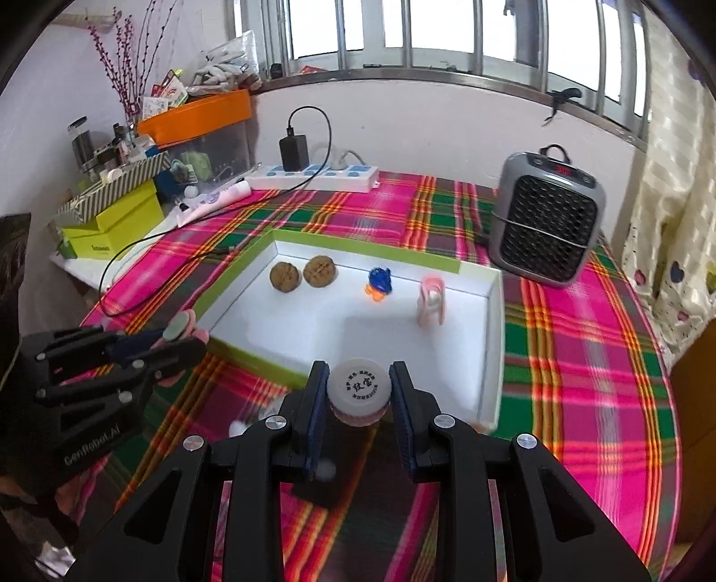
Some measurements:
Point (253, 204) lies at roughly 16.9 inches from the camera.
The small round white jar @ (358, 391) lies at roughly 4.2 inches from the camera.
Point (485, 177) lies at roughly 19.4 inches from the camera.
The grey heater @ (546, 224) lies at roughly 8.3 inches from the camera.
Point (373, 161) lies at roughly 21.7 inches from the camera.
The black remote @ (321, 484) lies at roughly 5.6 inches from the camera.
